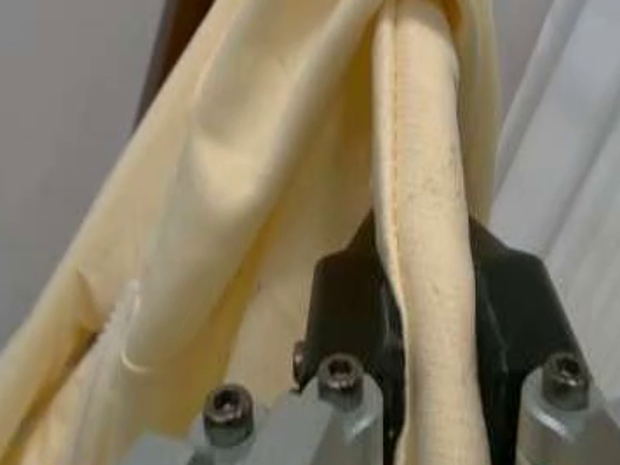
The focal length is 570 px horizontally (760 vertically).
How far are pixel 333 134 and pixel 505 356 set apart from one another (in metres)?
0.070

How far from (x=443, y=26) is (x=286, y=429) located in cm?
8.7

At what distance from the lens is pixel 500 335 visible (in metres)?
0.096

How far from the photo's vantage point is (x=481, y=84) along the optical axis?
0.145m

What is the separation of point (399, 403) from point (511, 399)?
0.019 metres

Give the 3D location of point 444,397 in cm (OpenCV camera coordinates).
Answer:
(2.4, 2.2, 9.8)

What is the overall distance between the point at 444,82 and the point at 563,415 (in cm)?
6.4

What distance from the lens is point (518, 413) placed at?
3.64 inches

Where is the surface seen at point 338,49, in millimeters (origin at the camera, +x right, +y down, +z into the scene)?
(7, -33, 138)

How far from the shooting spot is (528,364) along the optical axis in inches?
3.59

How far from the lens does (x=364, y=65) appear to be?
0.139 m

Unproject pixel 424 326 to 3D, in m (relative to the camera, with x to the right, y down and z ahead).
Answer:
(0.021, 0.013, 0.103)

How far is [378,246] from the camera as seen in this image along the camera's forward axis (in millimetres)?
114

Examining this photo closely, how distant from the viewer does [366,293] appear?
10.7 cm

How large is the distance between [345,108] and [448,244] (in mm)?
47

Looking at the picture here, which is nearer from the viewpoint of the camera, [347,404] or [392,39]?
[347,404]

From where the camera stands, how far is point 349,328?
10.0 centimetres

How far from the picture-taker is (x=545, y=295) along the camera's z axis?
0.104m
